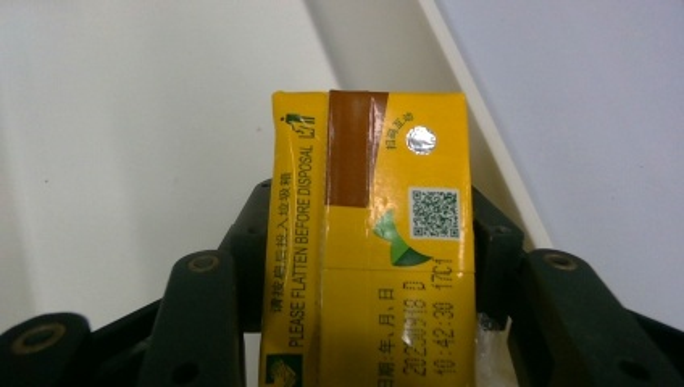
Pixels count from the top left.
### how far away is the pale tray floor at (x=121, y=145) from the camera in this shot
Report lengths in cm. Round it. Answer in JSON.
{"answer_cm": 18}

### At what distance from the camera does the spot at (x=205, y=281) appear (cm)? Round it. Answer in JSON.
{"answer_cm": 6}

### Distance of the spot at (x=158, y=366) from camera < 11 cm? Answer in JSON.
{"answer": true}

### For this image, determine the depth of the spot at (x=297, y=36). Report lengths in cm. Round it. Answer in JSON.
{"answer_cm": 19}

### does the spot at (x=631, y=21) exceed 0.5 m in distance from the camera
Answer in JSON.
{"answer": false}

